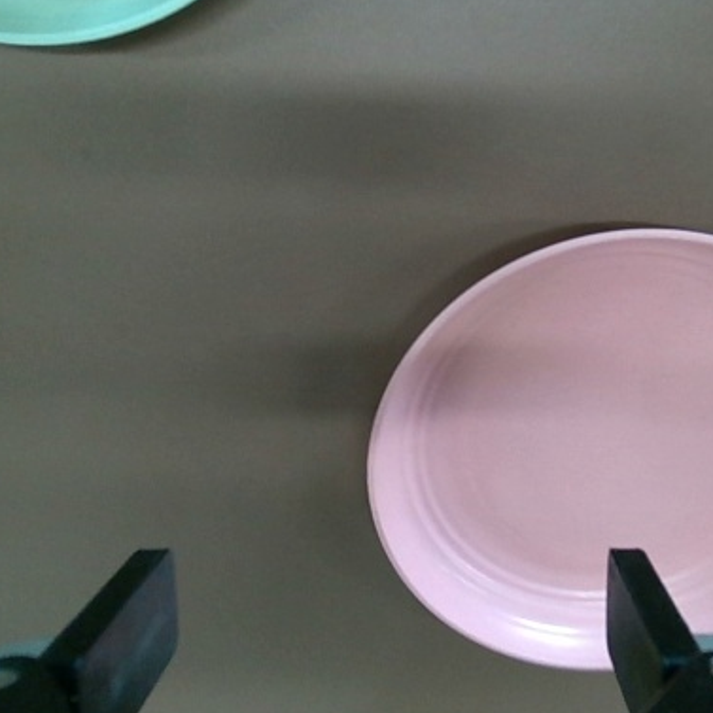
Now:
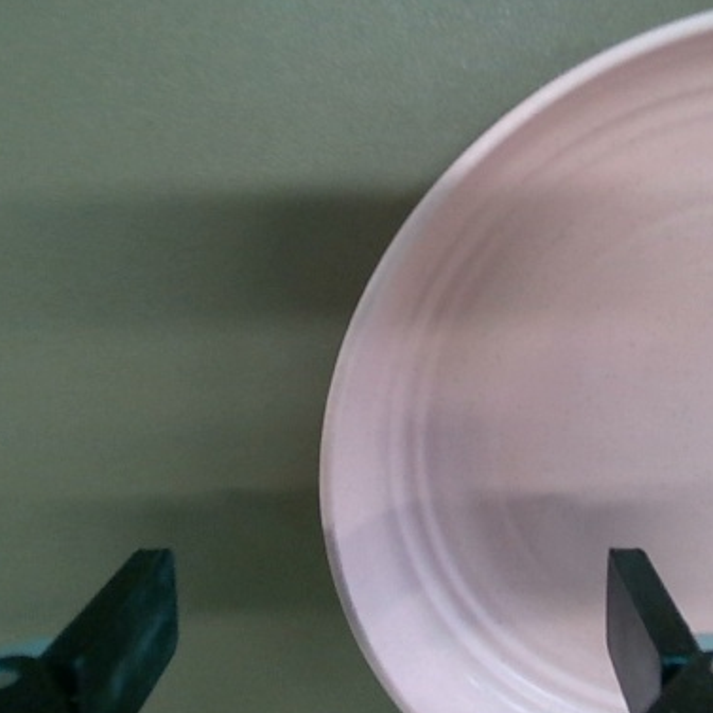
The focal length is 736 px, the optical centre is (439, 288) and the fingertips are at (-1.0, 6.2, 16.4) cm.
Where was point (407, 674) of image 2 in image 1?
[408, 563]
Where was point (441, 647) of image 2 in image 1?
[427, 549]
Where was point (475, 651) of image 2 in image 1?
[446, 552]
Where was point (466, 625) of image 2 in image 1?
[442, 538]
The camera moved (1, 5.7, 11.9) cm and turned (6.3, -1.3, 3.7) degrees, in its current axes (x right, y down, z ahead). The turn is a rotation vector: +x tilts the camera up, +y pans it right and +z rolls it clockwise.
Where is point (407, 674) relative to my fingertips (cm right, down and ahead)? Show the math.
In image 1: (408, 563)
Lens distortion: small
Corrected for the turn = (408, 563) rotated by (-6.3, 1.3, -3.7) degrees = (445, 660)
Disparity in x = 445 - 407 = 38 px
Pixels from centre = 445 - 439 = 6 px
Depth = (focal length * move right - pixels from centre * move ahead) / disparity = (736 * 1 - 6 * 11.9) / 38 = (736 - 71.4) / 38 = 664.6 / 38 = 17.5 cm
Right of the camera = (x - centre x) * depth / focal length = (407 - 439) * 17.5 / 736 = -0.8 cm
Down from the camera = (y - centre y) * depth / focal length = (674 - 288) * 17.5 / 736 = 9.2 cm
From the fingertips = (right, down, depth) - fingertips = (-0.8, 9.2, 17.5) - (-1.0, 6.2, 16.4) = (0.2, 3.0, 1.1) cm
Is that point where the fingertips would close? no
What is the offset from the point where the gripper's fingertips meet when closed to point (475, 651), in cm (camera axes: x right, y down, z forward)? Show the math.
In image 1: (446, 552)
Lens distortion: small
Corrected for the turn = (446, 552) rotated by (-6.3, 1.3, -3.7) degrees = (484, 646)
Disparity in x = 484 - 475 = 9 px, too small to triangulate
Depth ≈ 17.7 cm
Right of the camera = (x - centre x) * depth / focal length = (475 - 439) * 17.7 / 736 = 0.9 cm
Down from the camera = (y - centre y) * depth / focal length = (651 - 288) * 17.7 / 736 = 8.7 cm
From the fingertips = (right, down, depth) - fingertips = (0.9, 8.7, 17.7) - (-1.0, 6.2, 16.4) = (1.9, 2.5, 1.3) cm
Is that point where the fingertips would close? no
